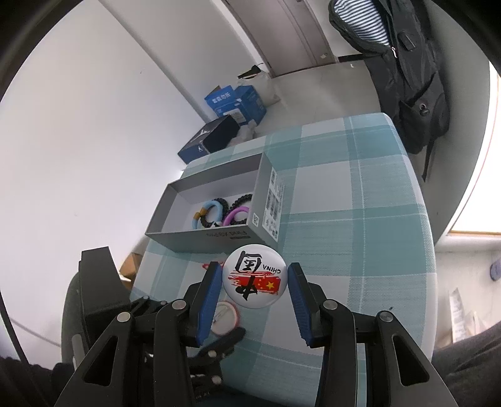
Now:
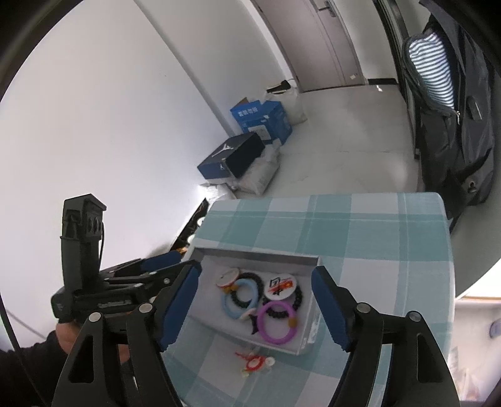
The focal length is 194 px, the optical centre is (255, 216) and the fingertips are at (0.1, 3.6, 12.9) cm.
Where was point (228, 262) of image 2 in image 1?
[198, 194]
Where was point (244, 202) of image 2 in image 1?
[213, 154]
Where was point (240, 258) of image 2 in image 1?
[206, 183]
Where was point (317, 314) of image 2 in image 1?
[271, 205]
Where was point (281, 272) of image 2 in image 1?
[243, 192]
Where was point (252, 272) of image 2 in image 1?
[218, 198]
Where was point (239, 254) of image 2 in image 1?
[203, 176]
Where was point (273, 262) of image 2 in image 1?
[233, 176]
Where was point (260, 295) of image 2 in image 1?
[224, 212]
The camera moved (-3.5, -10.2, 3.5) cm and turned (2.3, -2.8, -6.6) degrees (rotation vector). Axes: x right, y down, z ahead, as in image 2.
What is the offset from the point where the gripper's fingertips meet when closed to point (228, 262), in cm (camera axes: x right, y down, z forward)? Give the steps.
In image 1: (198, 194)
Lens distortion: small
Without the rotation = (198, 194) rotated by (-2.3, 2.8, 6.6) degrees = (211, 196)
Shift in y = 196 - 262 = -66 px
Pixels from centre = 196 - 216 = -20 px
Depth = (focal length * move down - pixels from centre * move ahead) / shift = (194 * (-10.2) - (-20) * 3.5) / (-66) = (-1978.8 - (-70)) / (-66) = -1908.8 / (-66) = 28.9 cm
Right of the camera ~ -4.2 cm
Down from the camera ~ 7.0 cm
From the fingertips = (right, down, depth) - fingertips = (-4.2, 7.0, 28.9) - (0.1, 3.6, 12.9) = (-4.3, 3.4, 16.0) cm
Between the fingers? no
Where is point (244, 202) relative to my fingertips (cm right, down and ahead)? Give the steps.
In image 1: (213, 154)
Lens distortion: too large to triangulate
Depth by eye ~ 38.3 cm
Right of the camera = (x - centre x) * depth / focal length = (244 - 255) * 38.3 / 194 = -2.2 cm
Down from the camera = (y - centre y) * depth / focal length = (202 - 216) * 38.3 / 194 = -2.8 cm
From the fingertips = (right, down, depth) - fingertips = (-2.2, -2.8, 38.3) - (0.1, 3.6, 12.9) = (-2.3, -6.4, 25.4) cm
Between the fingers? no
